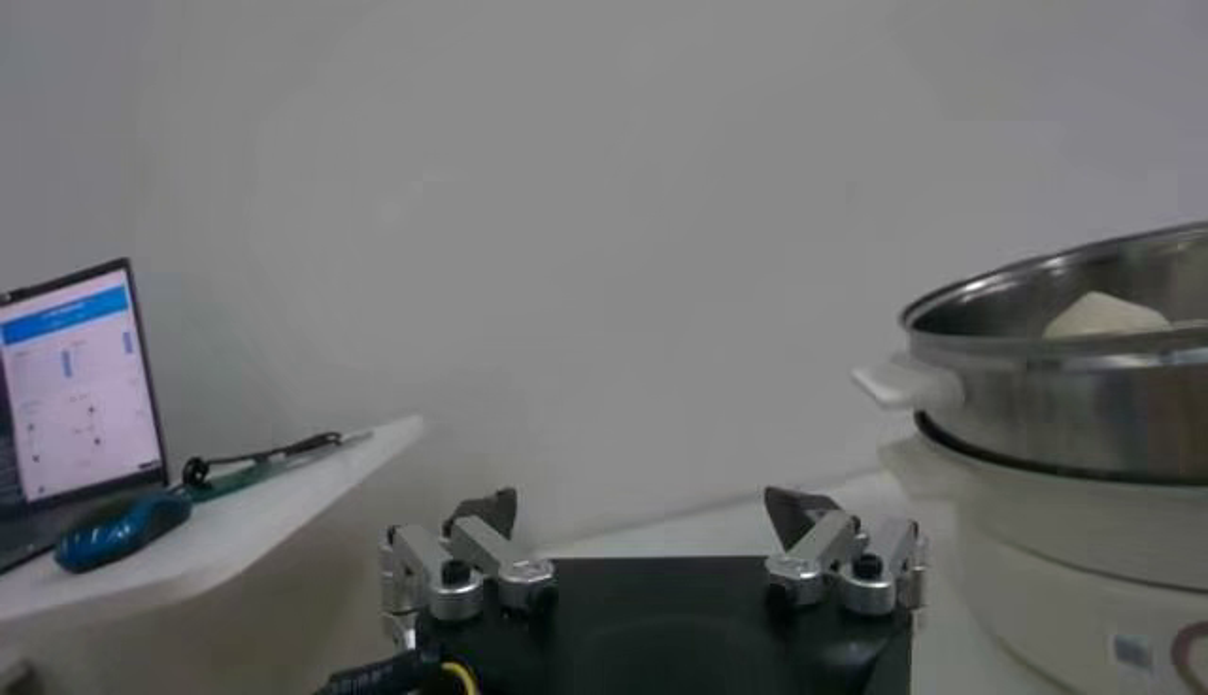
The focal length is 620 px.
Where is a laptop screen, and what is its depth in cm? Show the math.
Pixel: (72, 389)
Opposite edges: (46, 282), (86, 494)
Apparent size = sqrt((86 - 46)**2 + (494 - 282)**2) = 216 px
Actual size ~ 24.1 cm
Distance = focal length * actual size / apparent size = 620 * 24.1 / 216 = 69.2 cm
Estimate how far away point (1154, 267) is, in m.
0.461
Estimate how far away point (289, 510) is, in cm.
44.1
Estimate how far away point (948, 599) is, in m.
0.470
